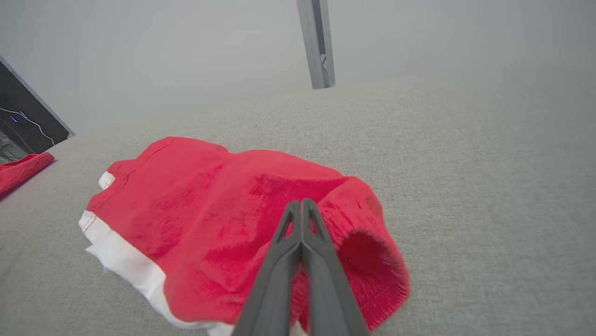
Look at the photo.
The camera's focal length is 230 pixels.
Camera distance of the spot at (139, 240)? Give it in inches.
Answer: Maybe 6.0 in.
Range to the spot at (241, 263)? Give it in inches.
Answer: The spot at (241, 263) sits about 4.7 in away.
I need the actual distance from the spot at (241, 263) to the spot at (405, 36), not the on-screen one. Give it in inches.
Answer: About 26.2 in, straight-line.
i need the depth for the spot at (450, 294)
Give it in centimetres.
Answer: Somewhere near 13.0 cm.
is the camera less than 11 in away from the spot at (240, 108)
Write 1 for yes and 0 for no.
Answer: 0
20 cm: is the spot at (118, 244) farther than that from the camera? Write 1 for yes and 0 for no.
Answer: 0
